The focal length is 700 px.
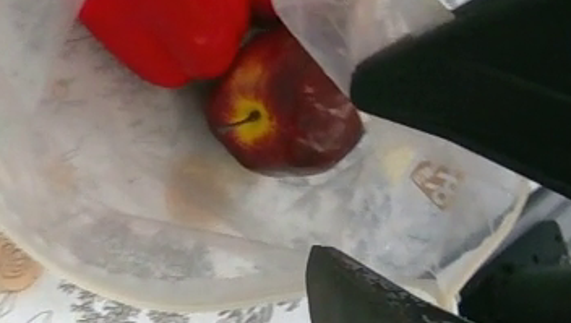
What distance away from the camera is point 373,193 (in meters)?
0.45

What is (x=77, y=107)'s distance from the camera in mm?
314

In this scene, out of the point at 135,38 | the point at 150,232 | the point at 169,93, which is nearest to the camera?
the point at 135,38

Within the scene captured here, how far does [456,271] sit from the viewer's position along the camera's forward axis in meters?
0.49

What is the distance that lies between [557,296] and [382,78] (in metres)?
0.32

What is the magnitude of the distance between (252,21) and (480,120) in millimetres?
162

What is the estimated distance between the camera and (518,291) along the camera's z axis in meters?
0.49

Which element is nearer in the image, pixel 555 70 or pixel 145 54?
pixel 555 70

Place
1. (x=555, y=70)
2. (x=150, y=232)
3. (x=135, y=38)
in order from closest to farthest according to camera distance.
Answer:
1. (x=555, y=70)
2. (x=135, y=38)
3. (x=150, y=232)

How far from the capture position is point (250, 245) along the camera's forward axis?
1.226ft

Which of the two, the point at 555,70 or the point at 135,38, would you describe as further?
the point at 135,38

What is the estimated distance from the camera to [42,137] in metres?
0.30

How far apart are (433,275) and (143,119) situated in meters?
0.23

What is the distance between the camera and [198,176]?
357 mm

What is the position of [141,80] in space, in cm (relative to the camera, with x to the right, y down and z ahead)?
(-7.2, -4.1, 34.3)

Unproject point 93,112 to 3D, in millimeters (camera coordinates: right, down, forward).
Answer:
(-91, -23, 319)

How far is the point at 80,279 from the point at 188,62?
0.11 meters

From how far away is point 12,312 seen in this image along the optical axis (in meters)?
0.27

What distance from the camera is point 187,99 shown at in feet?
1.19

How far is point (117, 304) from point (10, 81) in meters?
0.11

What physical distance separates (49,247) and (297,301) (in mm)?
153

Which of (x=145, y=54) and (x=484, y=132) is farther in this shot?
(x=145, y=54)

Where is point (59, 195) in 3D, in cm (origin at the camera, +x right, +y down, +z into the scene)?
(-10.1, 1.5, 29.9)
